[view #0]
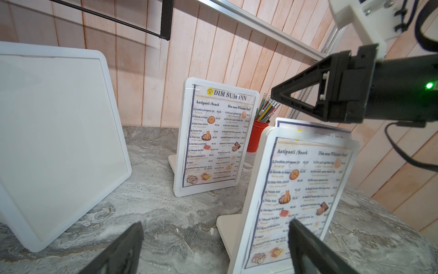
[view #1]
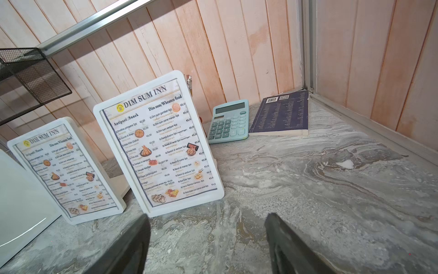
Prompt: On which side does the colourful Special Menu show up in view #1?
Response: Left.

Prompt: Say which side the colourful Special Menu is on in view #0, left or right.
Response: Right.

